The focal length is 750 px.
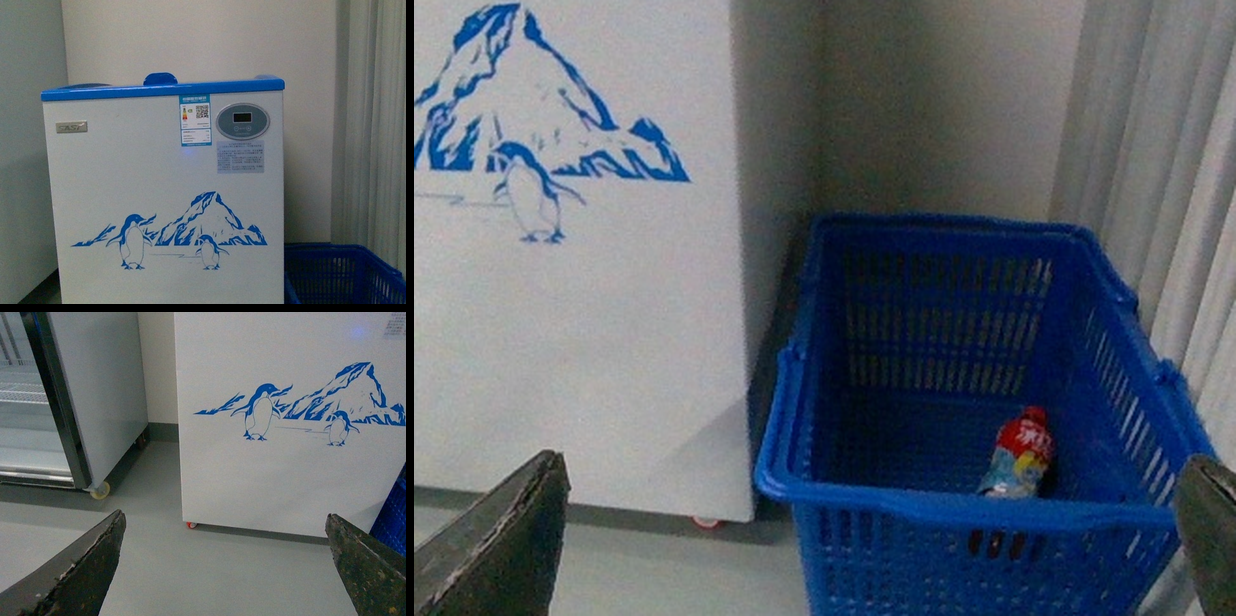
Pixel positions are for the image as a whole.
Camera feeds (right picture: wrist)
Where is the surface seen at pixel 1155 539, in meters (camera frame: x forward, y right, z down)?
(0.546, 0.240, 0.169)

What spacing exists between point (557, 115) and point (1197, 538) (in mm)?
540

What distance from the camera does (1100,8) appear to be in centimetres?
83.3

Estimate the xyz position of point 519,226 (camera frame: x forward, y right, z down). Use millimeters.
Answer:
(596, -247, -67)

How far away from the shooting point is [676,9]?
506 mm

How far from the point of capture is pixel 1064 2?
0.88 meters

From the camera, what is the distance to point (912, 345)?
0.93m

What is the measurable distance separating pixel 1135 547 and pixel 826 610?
0.27 m

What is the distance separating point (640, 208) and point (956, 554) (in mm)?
374

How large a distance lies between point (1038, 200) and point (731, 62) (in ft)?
1.96

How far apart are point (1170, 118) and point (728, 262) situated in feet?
1.34

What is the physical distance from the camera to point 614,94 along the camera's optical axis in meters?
0.54

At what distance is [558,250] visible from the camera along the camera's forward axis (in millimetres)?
606

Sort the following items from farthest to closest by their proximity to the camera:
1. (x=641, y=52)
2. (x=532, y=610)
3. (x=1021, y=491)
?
(x=1021, y=491)
(x=641, y=52)
(x=532, y=610)

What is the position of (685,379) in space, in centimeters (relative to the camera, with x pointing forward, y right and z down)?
(66.6, -12.5, 6.4)

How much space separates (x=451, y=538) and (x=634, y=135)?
1.669 ft

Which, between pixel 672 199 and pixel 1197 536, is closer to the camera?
pixel 1197 536

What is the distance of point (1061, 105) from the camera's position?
3.089ft

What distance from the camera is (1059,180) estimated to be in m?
0.96

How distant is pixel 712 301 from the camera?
0.63 meters

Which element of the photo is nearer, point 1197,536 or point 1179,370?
point 1197,536

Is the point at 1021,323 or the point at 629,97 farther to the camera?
the point at 1021,323

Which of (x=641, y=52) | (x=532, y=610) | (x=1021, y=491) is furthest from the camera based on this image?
(x=1021, y=491)
